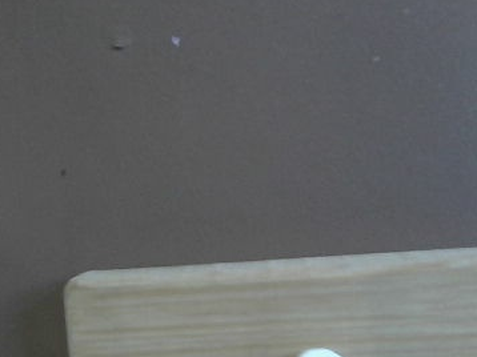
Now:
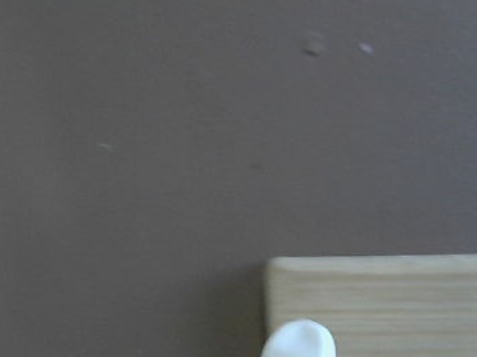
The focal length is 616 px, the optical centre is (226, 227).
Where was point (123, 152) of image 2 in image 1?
out of view
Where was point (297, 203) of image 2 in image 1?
[107, 211]
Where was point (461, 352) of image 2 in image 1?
out of view
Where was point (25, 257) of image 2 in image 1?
out of view
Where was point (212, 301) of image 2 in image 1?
[21, 322]
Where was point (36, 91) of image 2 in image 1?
out of view
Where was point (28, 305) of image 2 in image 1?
out of view
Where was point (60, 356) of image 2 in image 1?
out of view
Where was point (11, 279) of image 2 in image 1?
out of view
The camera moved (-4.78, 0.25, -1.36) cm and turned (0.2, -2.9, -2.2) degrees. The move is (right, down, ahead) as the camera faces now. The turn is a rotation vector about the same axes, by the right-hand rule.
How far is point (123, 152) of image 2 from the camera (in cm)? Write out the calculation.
Match in image 1: out of view, so can't triangulate
Estimated depth ~ 19.9 cm
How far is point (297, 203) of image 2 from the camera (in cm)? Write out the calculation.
Match in image 1: (107, 211)
Lens distortion: small
Corrected for the turn = (107, 211) rotated by (-0.2, 2.9, 2.2) degrees = (140, 209)
Parallax in x = 140 - 297 = -157 px
Pixels from centre = 140 - 226 = -86 px
Depth = (focal length * move right - pixels from centre * move ahead) / parallax = (616 * (-4.78) - (-86) * (-1.36)) / (-157) = (-2944.48 - 116.96) / (-157) = -3061.44 / (-157) = 19.5 cm
